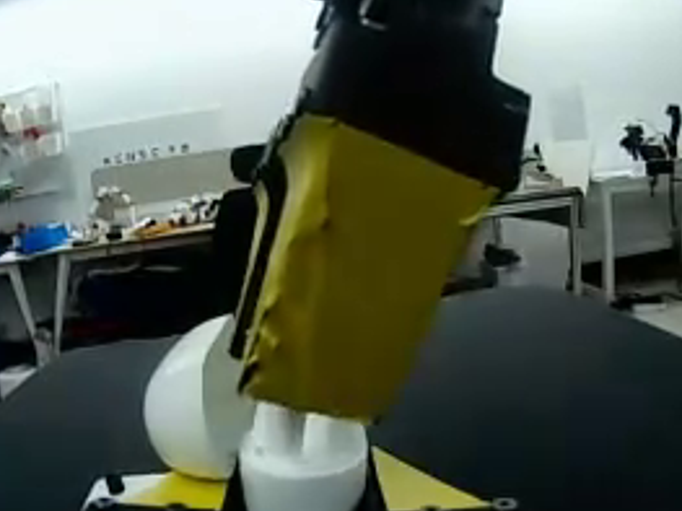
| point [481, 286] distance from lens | 304.4 centimetres |
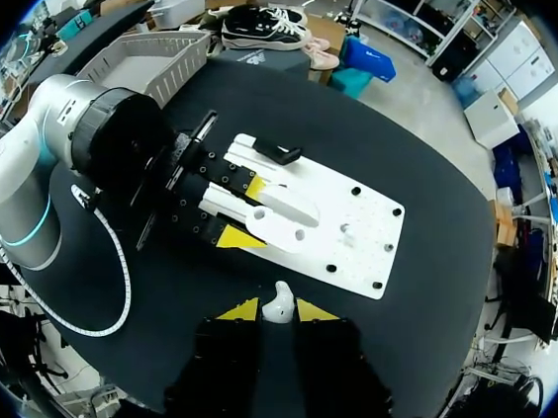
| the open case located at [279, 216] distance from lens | 15.4 centimetres |
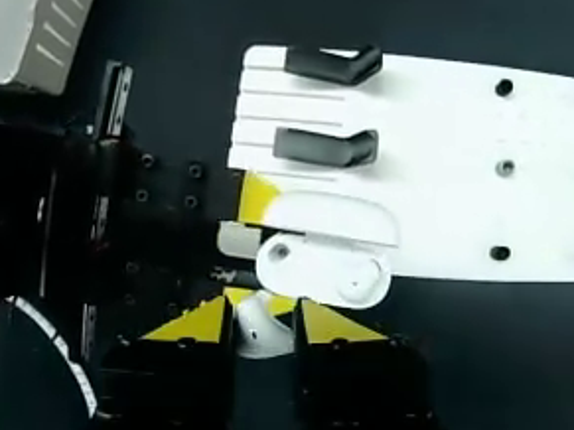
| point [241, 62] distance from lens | 31.1 centimetres |
